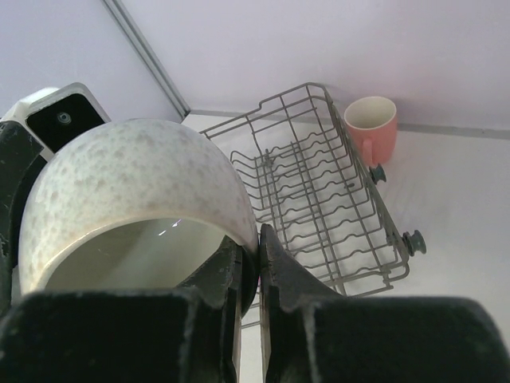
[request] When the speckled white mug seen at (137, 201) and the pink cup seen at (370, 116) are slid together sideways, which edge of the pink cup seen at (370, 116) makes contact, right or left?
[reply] Left
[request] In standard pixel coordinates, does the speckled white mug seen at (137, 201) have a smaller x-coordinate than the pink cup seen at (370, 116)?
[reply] Yes
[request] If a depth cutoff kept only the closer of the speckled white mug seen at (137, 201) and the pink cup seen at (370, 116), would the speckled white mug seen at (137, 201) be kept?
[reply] Yes
